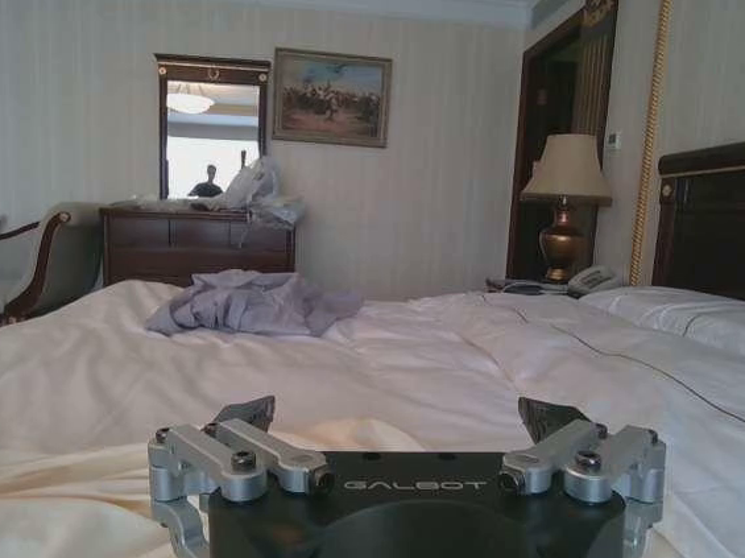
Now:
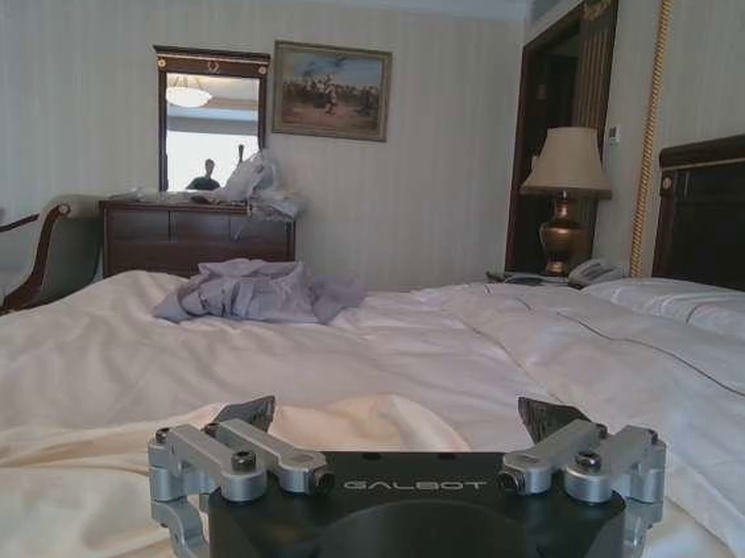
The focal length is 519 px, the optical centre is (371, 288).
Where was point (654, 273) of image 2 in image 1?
[654, 282]
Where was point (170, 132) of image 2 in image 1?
[172, 138]
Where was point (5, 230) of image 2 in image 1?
[7, 237]
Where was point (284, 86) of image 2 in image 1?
[284, 93]
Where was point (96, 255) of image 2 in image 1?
[97, 263]
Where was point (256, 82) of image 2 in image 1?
[256, 89]
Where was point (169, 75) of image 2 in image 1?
[170, 83]
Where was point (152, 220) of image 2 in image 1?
[152, 228]
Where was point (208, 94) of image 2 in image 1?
[210, 100]
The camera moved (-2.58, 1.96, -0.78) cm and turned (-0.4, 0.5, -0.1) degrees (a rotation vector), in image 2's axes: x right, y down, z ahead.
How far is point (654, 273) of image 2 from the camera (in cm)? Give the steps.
Match in image 1: (654, 282)
Lens distortion: small
With the camera's turn undone = (654, 282) rotated by (0.4, -0.5, 0.1) degrees = (648, 279)
Parallax in x = 648 − 654 = -6 px, too small to triangulate
Depth by eye ≈ 211.5 cm
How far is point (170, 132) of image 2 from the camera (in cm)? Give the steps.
Match in image 1: (172, 138)
Lens distortion: small
With the camera's turn undone = (172, 138) rotated by (0.4, -0.5, 0.1) degrees = (167, 133)
Parallax in x = 167 − 170 = -3 px, too small to triangulate
Depth by eye ≈ 344.4 cm
